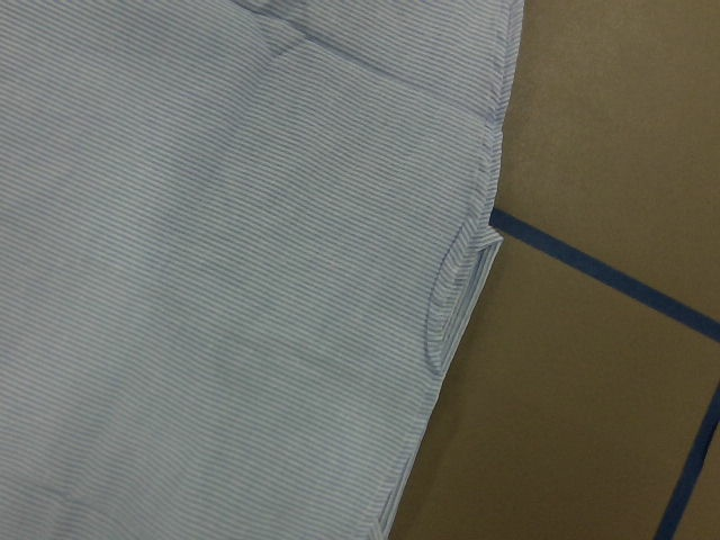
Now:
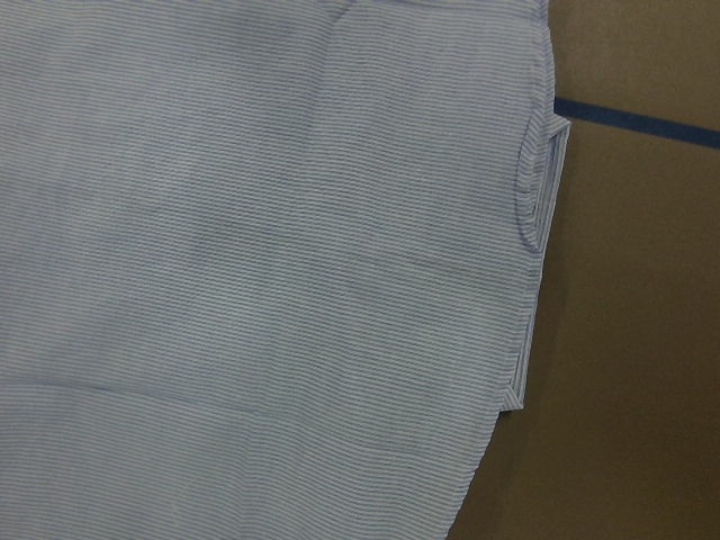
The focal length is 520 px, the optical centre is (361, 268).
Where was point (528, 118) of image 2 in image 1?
[460, 225]
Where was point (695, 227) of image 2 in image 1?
[601, 379]
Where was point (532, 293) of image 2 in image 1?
[423, 418]
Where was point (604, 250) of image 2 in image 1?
[508, 383]
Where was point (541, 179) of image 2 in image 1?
[460, 293]
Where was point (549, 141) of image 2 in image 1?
[476, 254]
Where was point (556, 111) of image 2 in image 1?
[490, 223]
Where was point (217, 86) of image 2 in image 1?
[114, 90]
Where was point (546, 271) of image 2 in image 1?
[442, 395]
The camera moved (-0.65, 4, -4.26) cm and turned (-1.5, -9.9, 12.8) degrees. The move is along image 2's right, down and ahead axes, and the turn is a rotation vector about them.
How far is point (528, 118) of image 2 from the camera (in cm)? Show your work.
In image 1: (460, 225)
Lens distortion: small
Without the rotation = (460, 225) rotated by (1.5, 9.9, -12.8) degrees = (542, 177)
Disparity in y = 177 - 118 = 59 px
Pixels from centre = 177 - 268 = -91 px
Depth = (focal length * move down - pixels from centre * move ahead) / disparity = (520 * 4 - (-91) * (-4.26)) / 59 = (2080 - 387.66) / 59 = 1692.34 / 59 = 28.7 cm
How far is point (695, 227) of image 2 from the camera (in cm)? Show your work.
In image 1: (601, 379)
Lens distortion: small
Without the rotation = (601, 379) rotated by (1.5, 9.9, -12.8) degrees = (739, 304)
Disparity in y = 304 - 227 = 77 px
Pixels from centre = 304 - 268 = 36 px
Depth = (focal length * move down - pixels from centre * move ahead) / disparity = (520 * 4 - 36 * (-4.26)) / 77 = (2080 - (-153.36)) / 77 = 2233.36 / 77 = 29.0 cm
